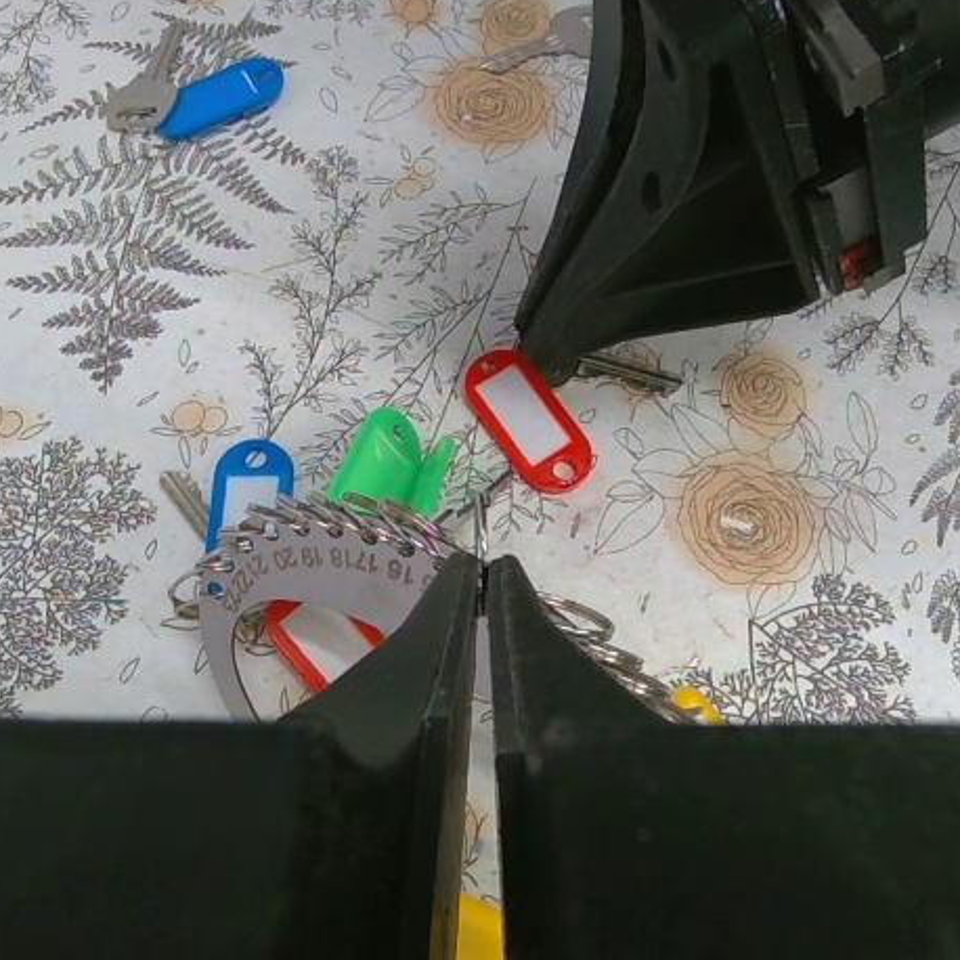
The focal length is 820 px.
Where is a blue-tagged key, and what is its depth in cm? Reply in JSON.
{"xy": [246, 89], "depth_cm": 28.0}
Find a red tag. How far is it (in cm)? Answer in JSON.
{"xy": [510, 395], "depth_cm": 23.9}
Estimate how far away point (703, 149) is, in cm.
15.9
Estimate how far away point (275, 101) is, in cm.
28.4
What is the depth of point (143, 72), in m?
0.286
